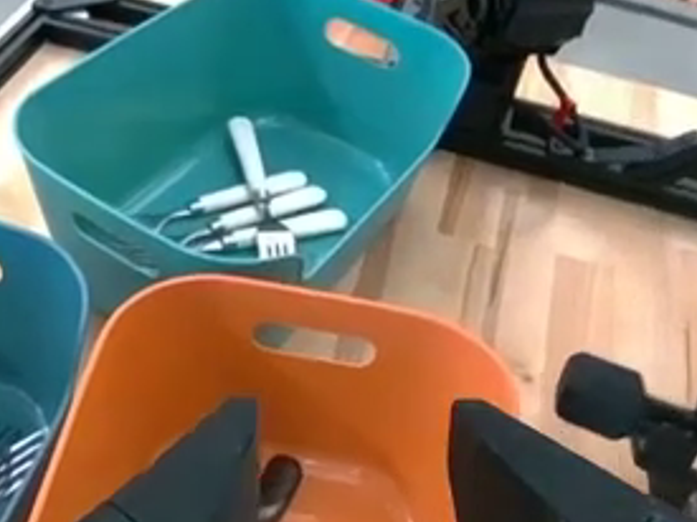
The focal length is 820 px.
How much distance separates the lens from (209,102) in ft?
1.983

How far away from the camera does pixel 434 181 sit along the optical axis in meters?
0.650

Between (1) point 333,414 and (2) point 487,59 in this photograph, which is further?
(2) point 487,59

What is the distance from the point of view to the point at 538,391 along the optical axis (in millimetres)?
526

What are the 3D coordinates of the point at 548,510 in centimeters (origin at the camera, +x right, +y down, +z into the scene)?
(1.8, 2.3, 7.6)

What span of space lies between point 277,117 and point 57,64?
0.193 meters

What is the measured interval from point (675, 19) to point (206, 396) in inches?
110.91

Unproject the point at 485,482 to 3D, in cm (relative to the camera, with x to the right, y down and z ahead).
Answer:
(1.5, 2.5, 9.1)

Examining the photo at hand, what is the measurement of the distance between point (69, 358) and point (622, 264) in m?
0.411

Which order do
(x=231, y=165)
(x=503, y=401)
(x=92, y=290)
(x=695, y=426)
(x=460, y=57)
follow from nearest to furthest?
(x=503, y=401) → (x=695, y=426) → (x=92, y=290) → (x=460, y=57) → (x=231, y=165)

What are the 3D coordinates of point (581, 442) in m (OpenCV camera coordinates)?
(0.139, 0.110, 0.504)

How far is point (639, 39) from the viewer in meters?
2.710

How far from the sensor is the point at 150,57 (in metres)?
0.529

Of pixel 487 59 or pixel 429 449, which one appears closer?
pixel 429 449

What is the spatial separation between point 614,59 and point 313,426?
2417 millimetres

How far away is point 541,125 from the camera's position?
2.239 ft

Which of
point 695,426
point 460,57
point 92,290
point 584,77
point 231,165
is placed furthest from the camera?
point 584,77

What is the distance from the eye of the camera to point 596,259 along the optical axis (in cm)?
62.0

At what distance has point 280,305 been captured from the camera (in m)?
0.387

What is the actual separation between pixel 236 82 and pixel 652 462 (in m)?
0.387

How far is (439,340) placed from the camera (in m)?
0.388

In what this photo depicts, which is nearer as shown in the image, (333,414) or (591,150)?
(333,414)

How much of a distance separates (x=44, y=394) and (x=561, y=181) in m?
0.435
